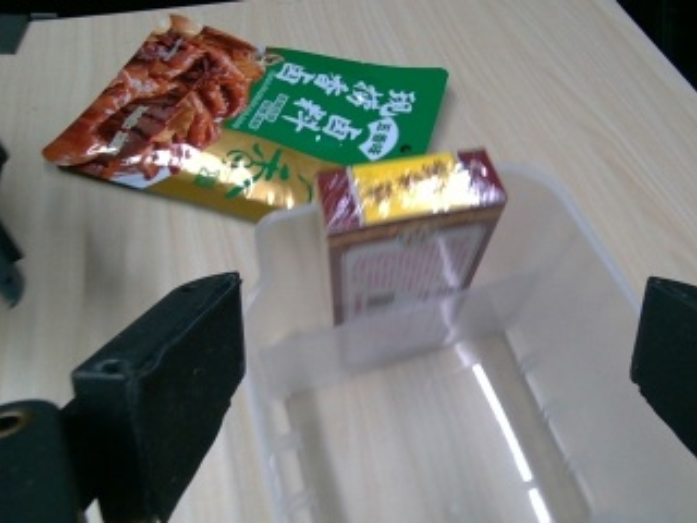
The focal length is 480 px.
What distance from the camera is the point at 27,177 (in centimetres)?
31.3

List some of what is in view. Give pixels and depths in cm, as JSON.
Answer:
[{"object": "box", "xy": [412, 236], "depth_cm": 15.6}, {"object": "bin", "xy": [584, 273], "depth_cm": 18.8}]

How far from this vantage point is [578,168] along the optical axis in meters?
0.32

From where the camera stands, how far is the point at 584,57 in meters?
0.38

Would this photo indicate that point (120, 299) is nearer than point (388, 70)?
Yes

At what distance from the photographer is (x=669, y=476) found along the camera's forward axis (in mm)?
162

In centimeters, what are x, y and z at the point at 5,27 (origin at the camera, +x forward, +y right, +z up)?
(38.7, -26.2, 18.0)

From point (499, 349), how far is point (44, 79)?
365mm

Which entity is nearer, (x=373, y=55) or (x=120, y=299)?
(x=120, y=299)

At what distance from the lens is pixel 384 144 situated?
0.32m

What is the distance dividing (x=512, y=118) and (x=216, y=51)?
0.742 feet

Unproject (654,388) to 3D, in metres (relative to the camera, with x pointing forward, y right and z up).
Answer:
(0.084, 0.058, -0.024)

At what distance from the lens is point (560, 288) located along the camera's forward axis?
206mm

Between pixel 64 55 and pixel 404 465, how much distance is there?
1.236 ft

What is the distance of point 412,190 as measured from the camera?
0.493 ft

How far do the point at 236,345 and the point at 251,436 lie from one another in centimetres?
15.8

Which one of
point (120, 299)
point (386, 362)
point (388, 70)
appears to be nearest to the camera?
point (386, 362)

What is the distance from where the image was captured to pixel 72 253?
284 millimetres
